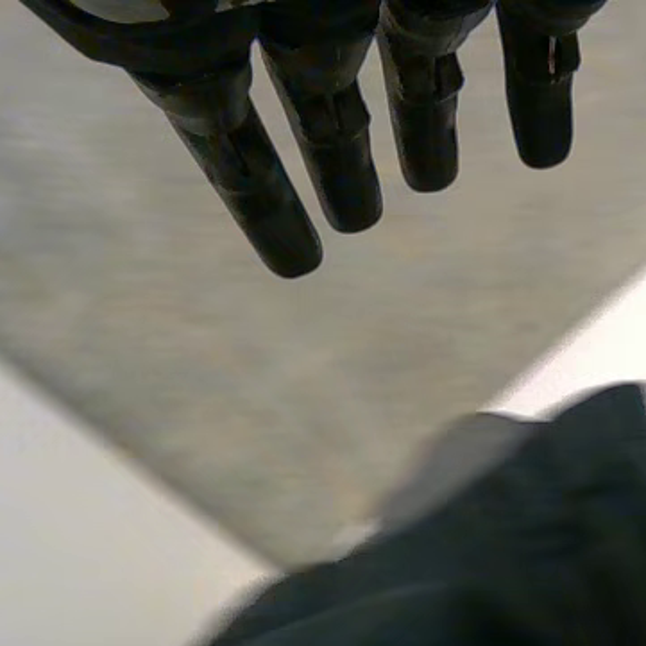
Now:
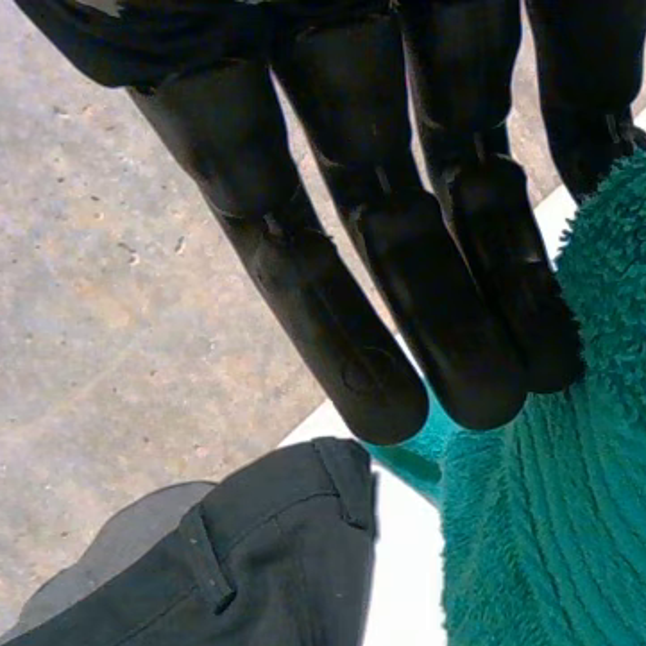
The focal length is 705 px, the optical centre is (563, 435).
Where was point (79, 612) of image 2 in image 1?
[426, 519]
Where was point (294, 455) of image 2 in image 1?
[613, 396]
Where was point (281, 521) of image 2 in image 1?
[610, 457]
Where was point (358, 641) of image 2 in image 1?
out of view
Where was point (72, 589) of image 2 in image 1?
[409, 498]
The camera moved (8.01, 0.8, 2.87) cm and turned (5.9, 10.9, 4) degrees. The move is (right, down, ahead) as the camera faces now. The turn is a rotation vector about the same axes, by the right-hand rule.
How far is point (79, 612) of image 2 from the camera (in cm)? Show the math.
Match in image 1: (426, 519)
Lens distortion: small
Corrected for the turn = (426, 519) rotated by (-5.9, -10.9, -4) degrees = (285, 616)
Disparity in x = 285 - 79 = 206 px
Pixels from centre = 285 - 563 = -278 px
Depth = (focal length * move right - pixels from centre * move ahead) / disparity = (705 * 8.01 - (-278) * 2.87) / 206 = (5647.05 - (-797.86)) / 206 = 6444.91 / 206 = 31.3 cm
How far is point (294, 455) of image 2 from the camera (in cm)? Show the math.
Match in image 1: (613, 396)
Lens distortion: small
Corrected for the turn = (613, 396) rotated by (-5.9, -10.9, -4) degrees = (478, 470)
Disparity in x = 478 - 294 = 184 px
Pixels from centre = 478 - 563 = -85 px
Depth = (focal length * move right - pixels from centre * move ahead) / disparity = (705 * 8.01 - (-85) * 2.87) / 184 = (5647.05 - (-243.95)) / 184 = 5891 / 184 = 32.0 cm
